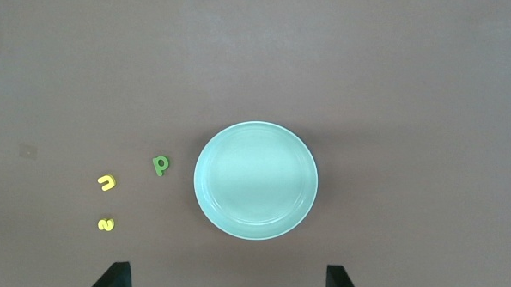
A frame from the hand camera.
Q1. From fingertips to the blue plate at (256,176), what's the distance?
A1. 15.3 inches

